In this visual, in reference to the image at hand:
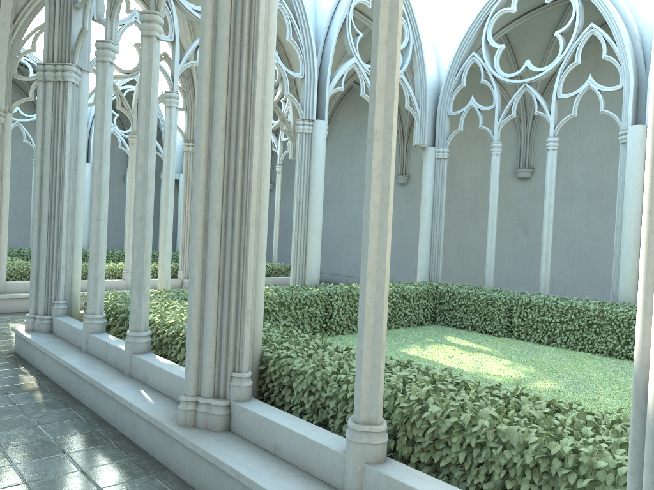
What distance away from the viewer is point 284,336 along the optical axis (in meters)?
5.47

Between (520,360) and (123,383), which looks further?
(520,360)

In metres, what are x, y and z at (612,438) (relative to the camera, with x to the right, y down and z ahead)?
(1.50, 1.02, 2.98)

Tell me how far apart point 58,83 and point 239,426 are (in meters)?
5.88

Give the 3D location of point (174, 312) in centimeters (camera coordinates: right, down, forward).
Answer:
(-175, 77, 649)

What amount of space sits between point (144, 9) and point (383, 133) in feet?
40.3

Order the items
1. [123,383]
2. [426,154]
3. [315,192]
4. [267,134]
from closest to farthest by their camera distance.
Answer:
[267,134] → [123,383] → [315,192] → [426,154]

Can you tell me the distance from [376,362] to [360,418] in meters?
0.34

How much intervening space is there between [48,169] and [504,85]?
12.8 meters

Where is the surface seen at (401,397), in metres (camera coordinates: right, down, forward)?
(0.47, 0.97, 3.59)

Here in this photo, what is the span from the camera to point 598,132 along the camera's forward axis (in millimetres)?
14816

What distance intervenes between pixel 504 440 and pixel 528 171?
1427 cm

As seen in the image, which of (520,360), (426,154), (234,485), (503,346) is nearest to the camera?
(234,485)

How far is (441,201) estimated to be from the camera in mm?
13396

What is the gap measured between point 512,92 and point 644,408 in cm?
1544

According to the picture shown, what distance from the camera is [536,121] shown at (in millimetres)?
16077

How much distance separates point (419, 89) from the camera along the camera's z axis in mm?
12944

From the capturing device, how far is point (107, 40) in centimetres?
667

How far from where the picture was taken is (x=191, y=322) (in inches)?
173

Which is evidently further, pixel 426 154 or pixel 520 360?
pixel 426 154

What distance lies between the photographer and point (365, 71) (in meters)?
11.8

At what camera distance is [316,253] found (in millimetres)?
10833

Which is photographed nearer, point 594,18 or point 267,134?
point 267,134
